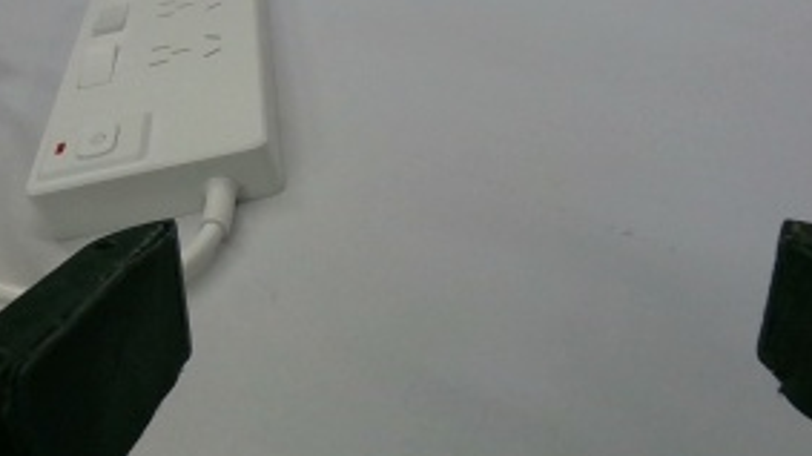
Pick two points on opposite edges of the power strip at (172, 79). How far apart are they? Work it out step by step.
Physical size ≈ 8.5 cm
Endpoints: (60, 96), (267, 66)
Size in the image = sqrt((267 - 60)^2 + (96 - 66)^2) = 209 px
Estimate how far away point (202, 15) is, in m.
0.291
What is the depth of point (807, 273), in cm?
8.1
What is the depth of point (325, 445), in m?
0.165
